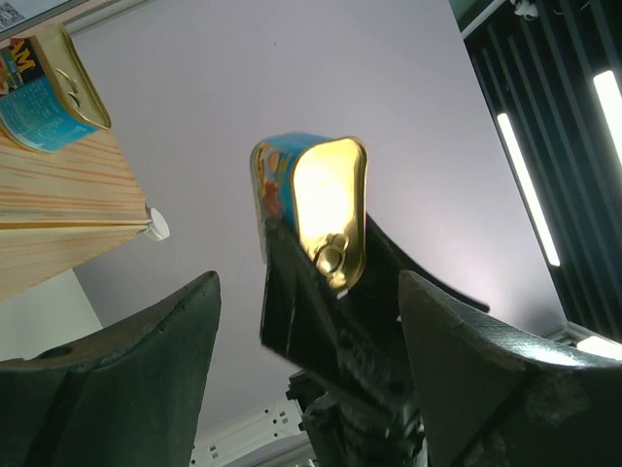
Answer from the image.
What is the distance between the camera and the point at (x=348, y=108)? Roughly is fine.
0.81 m

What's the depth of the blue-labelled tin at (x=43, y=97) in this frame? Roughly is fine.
0.25 m

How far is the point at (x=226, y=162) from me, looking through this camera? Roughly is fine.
0.80 m

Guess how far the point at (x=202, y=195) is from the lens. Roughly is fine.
0.80 m

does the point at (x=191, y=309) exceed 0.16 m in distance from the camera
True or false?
false

